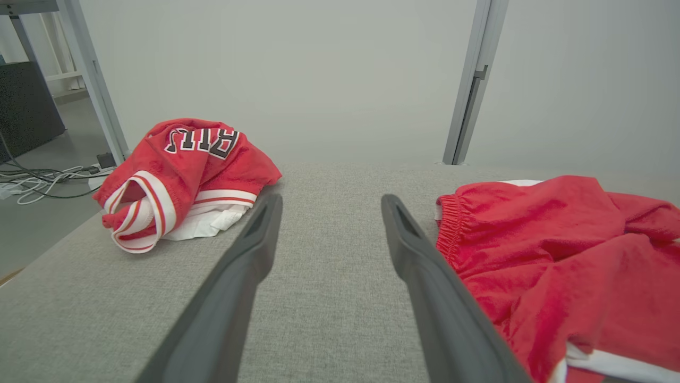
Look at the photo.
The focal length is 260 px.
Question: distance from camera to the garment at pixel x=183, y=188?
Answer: Somewhere near 24.8 cm.

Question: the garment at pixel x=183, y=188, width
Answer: The garment at pixel x=183, y=188: about 16.4 cm.

